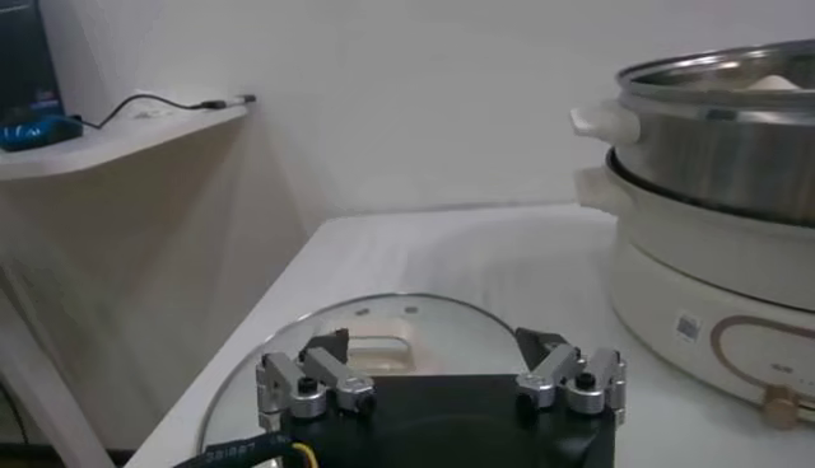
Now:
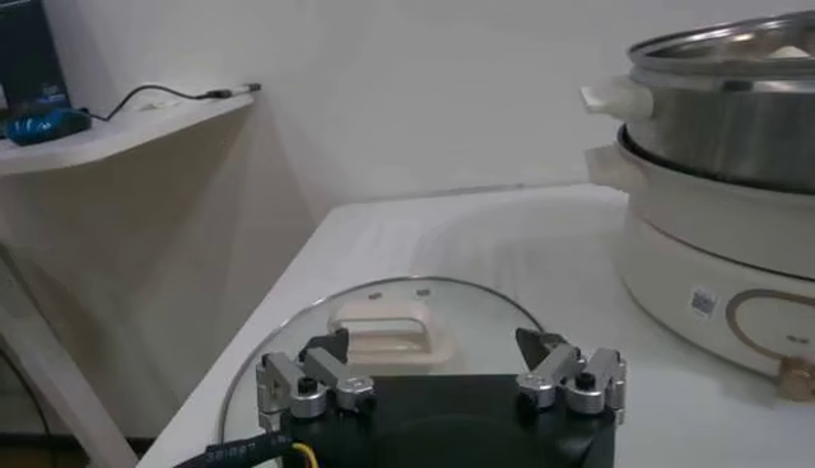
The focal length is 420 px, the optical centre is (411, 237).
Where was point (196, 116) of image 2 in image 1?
[189, 126]
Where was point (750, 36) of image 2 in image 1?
[736, 64]
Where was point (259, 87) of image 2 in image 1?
[254, 98]
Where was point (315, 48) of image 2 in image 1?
[311, 62]
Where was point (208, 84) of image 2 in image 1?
[202, 95]
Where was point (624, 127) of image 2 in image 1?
[612, 150]
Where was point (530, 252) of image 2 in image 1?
[520, 270]
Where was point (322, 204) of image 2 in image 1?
[314, 216]
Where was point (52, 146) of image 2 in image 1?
[41, 153]
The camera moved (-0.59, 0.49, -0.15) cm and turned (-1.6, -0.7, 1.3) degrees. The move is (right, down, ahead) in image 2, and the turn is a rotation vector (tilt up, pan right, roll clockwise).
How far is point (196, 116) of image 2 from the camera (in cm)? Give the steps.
Match in image 1: (189, 126)
Lens distortion: small
Corrected for the turn = (189, 126) rotated by (1.6, 0.7, -1.3) degrees = (191, 119)
Disparity in x = 191 - 196 = -5 px, too small to triangulate
Depth by eye: about 55.5 cm
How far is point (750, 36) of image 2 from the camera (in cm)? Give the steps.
Match in image 1: (736, 64)
Lens distortion: small
Corrected for the turn = (736, 64) rotated by (1.6, 0.7, -1.3) degrees = (744, 41)
Disparity in x = 744 - 750 = -6 px, too small to triangulate
Depth by eye: about 40.0 cm
